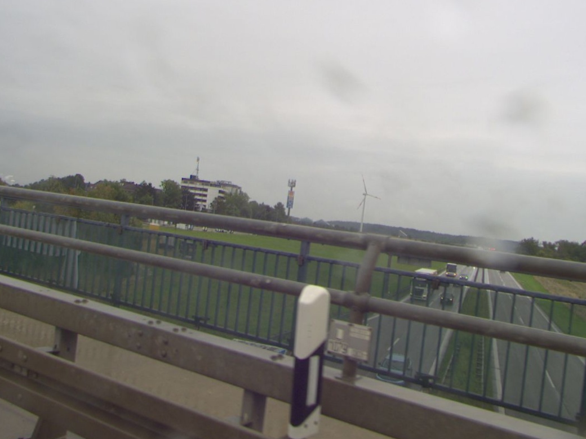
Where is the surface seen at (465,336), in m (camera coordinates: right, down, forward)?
(1.38, 0.91, 4.46)

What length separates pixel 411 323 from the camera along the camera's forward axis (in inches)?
184

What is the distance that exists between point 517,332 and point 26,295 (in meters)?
5.89

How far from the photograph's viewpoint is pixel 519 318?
4277 millimetres

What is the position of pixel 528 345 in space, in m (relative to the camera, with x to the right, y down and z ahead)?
(1.78, 0.93, 4.23)

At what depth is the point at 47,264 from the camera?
7.10m

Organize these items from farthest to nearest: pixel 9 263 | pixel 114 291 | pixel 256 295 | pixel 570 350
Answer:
1. pixel 9 263
2. pixel 114 291
3. pixel 256 295
4. pixel 570 350

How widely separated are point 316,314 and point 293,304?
29 centimetres

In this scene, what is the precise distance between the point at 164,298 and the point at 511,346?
359 centimetres

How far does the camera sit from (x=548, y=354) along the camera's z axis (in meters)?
4.16

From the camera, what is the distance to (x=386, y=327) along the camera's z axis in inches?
188

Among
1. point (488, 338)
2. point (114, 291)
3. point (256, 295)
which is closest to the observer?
point (488, 338)

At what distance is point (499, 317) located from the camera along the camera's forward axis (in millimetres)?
4351

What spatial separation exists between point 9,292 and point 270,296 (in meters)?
3.94

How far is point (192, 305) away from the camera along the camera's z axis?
593 centimetres

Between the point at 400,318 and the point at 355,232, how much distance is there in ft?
8.39

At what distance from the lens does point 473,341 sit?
4.45 metres

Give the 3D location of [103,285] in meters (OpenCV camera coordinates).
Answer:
(-2.26, 0.76, 6.60)

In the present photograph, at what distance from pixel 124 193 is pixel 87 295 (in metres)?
62.6

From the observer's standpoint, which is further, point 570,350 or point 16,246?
point 16,246

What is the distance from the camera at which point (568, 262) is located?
6.42 feet

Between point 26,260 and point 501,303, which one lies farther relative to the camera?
point 26,260

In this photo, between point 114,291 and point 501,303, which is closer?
point 501,303
